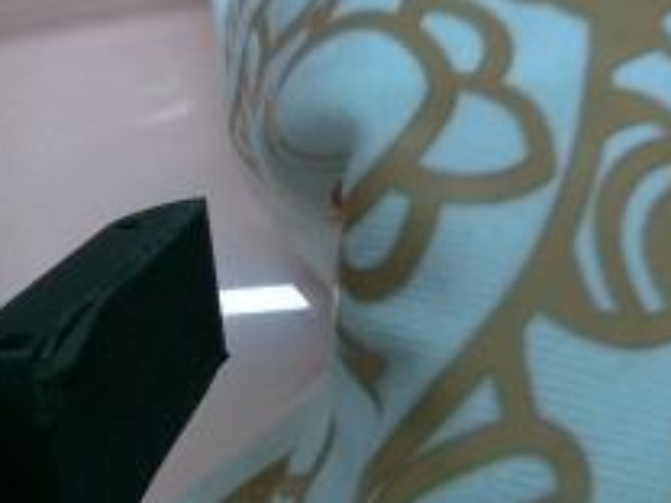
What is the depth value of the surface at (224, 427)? About 0.138 m
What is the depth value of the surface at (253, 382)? About 0.140 m
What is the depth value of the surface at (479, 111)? About 0.051 m
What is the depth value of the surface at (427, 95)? About 0.053 m
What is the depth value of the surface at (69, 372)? About 0.069 m
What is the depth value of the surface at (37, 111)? About 0.171 m
